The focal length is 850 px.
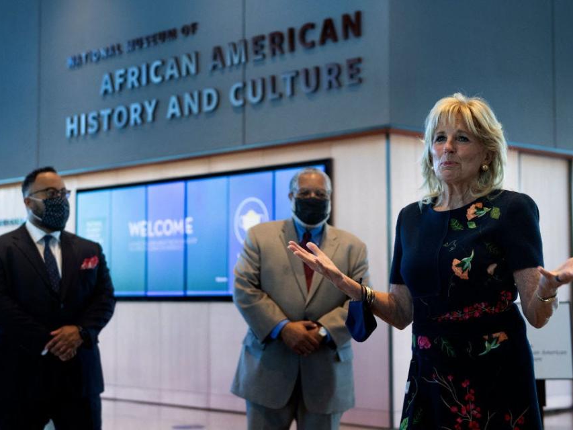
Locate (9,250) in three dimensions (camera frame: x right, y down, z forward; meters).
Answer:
(-1.34, 0.17, 4.09)

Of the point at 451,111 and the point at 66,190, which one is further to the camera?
the point at 66,190

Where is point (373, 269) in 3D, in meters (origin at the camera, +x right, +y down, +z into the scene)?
(0.75, 0.47, 7.25)

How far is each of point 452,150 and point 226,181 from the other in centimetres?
628

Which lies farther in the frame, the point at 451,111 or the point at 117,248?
the point at 117,248

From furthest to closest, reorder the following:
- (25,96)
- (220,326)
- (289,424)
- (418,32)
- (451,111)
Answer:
(25,96), (220,326), (418,32), (289,424), (451,111)

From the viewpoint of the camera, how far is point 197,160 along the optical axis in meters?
8.84

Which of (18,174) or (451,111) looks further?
(18,174)

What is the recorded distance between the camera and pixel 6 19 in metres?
10.7

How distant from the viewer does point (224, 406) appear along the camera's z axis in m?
8.46

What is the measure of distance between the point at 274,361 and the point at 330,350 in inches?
11.2

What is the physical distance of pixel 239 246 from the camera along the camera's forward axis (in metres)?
8.33

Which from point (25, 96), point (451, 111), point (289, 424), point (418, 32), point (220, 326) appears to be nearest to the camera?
point (451, 111)

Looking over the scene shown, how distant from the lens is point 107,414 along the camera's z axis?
8344 millimetres

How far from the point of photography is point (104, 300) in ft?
14.1

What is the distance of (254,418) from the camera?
416cm

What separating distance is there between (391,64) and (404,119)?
1.54 ft

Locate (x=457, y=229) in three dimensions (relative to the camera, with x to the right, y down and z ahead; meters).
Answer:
(0.46, 0.04, 2.27)

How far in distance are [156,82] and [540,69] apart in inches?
154

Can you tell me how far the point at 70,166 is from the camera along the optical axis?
9.77 meters

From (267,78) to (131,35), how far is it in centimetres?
219

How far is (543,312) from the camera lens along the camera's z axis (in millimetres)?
2115

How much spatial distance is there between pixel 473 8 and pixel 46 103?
205 inches
